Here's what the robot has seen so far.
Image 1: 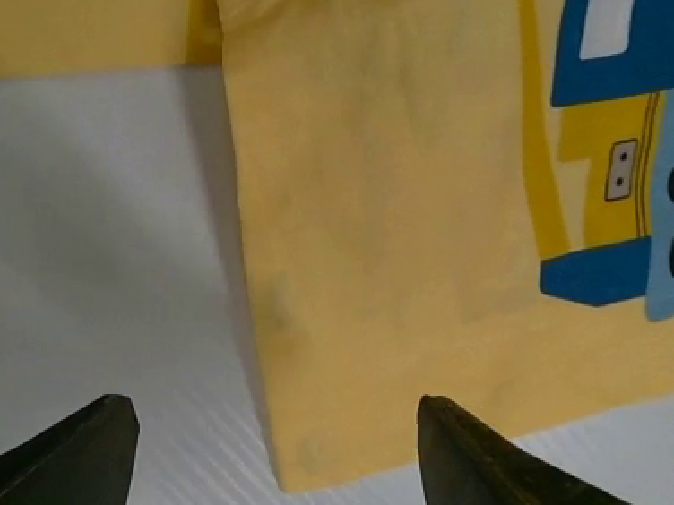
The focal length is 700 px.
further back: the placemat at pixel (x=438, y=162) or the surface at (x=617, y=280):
the surface at (x=617, y=280)
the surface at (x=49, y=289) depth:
16.7cm
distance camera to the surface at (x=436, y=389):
20.3cm
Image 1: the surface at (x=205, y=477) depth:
18.5cm
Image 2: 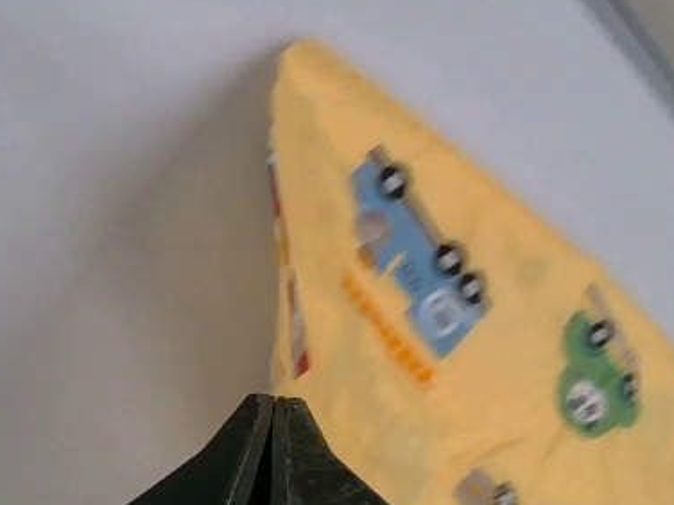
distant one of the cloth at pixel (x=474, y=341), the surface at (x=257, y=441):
the cloth at pixel (x=474, y=341)
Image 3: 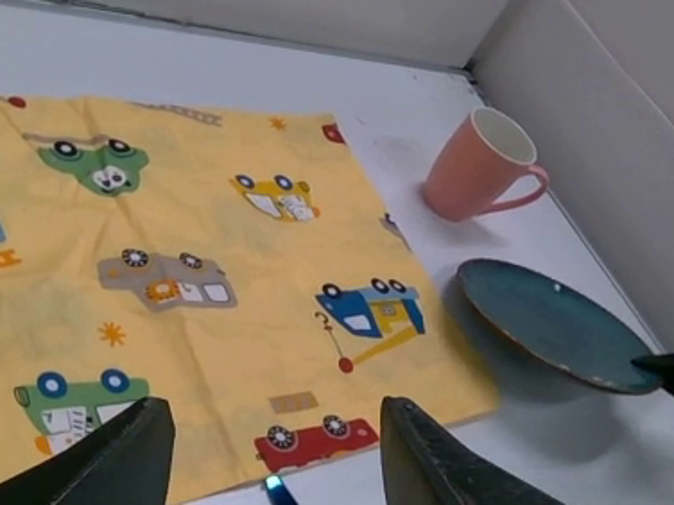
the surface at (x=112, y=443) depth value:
10.6cm
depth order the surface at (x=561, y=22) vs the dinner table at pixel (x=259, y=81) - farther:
the surface at (x=561, y=22)
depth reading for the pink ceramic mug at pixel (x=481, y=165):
71.7cm
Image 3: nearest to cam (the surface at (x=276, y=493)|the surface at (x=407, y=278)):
the surface at (x=276, y=493)
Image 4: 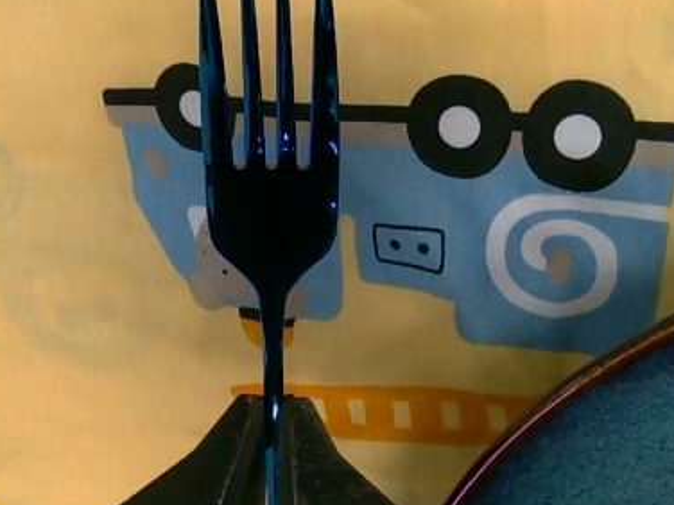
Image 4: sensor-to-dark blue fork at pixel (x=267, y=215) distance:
12.5cm
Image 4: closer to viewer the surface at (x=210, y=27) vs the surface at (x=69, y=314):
the surface at (x=210, y=27)
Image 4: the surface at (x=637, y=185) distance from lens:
12.8cm
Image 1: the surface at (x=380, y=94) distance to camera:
17.8cm
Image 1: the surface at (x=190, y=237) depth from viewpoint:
17.7cm
